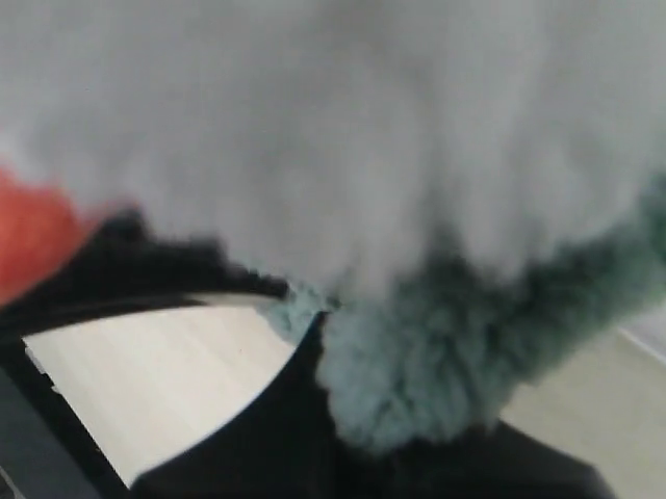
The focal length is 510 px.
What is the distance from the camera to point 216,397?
266 millimetres

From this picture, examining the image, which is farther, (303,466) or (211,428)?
(211,428)

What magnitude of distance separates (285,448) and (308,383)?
0.019 meters

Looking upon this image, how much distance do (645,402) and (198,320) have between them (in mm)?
201

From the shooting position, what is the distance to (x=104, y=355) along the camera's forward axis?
32.5 centimetres

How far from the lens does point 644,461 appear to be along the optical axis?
0.157 metres

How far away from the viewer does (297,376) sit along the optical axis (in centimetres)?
8.5

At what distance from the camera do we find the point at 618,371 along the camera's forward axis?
0.160m

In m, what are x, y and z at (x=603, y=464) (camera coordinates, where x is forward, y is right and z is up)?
(0.164, 0.086, -0.075)

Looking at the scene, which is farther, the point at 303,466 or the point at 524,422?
the point at 524,422

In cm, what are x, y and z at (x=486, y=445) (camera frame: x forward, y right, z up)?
(6.2, 1.9, -2.6)

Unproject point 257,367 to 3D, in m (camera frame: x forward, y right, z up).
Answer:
(0.248, -0.036, -0.067)

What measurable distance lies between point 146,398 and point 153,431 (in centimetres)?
1.9

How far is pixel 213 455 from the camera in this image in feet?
0.199

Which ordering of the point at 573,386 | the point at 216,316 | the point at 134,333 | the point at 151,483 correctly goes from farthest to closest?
the point at 134,333
the point at 216,316
the point at 573,386
the point at 151,483

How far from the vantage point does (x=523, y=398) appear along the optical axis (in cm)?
17.7

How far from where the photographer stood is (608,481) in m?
0.163

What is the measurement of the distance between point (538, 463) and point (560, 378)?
127mm

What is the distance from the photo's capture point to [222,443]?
0.211 feet

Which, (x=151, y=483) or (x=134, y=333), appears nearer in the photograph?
(x=151, y=483)

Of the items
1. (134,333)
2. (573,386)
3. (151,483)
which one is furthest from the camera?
(134,333)

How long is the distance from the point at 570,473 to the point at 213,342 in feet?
0.759

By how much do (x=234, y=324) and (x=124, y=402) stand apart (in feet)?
0.374
